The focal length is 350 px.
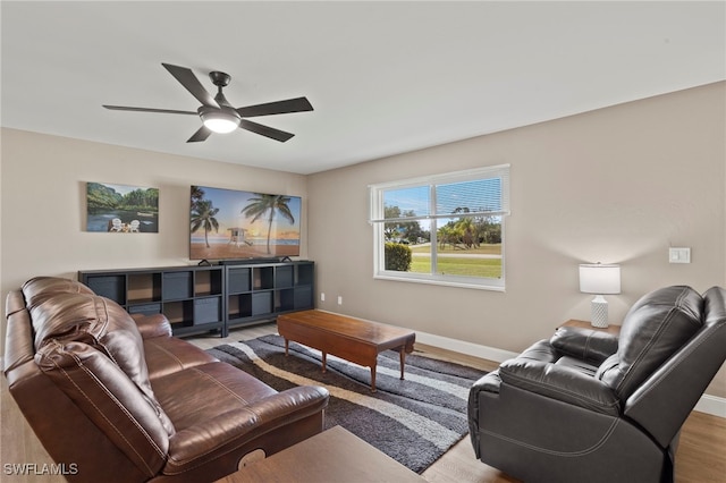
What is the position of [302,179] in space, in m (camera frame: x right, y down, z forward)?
(-1.02, -1.04, 5.90)

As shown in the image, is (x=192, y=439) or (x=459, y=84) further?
(x=459, y=84)

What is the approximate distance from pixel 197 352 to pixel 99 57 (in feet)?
6.56

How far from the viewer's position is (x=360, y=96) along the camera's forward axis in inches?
108

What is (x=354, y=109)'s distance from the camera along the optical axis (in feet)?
9.84

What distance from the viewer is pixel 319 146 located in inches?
164

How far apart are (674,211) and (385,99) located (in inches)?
92.6

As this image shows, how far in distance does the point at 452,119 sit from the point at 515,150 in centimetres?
78

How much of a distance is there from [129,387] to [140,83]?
2224 millimetres

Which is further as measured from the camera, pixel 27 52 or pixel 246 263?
pixel 246 263

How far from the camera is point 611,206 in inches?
116

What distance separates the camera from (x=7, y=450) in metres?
2.12

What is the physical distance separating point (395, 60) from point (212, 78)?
4.00ft

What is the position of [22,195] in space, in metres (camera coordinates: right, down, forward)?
(-3.43, -0.46, 3.55)

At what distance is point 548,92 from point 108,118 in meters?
3.76

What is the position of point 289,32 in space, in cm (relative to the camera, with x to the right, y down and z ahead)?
(-40, -113, 191)

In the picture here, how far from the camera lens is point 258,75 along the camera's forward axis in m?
2.38

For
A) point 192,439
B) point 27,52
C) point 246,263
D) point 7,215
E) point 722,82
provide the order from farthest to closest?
point 246,263 > point 7,215 > point 722,82 > point 27,52 > point 192,439

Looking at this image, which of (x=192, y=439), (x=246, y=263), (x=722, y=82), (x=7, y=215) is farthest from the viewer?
(x=246, y=263)

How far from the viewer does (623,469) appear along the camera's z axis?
59.6 inches

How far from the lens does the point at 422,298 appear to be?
4285 mm

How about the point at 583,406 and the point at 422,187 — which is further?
the point at 422,187

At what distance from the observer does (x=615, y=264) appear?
9.57ft
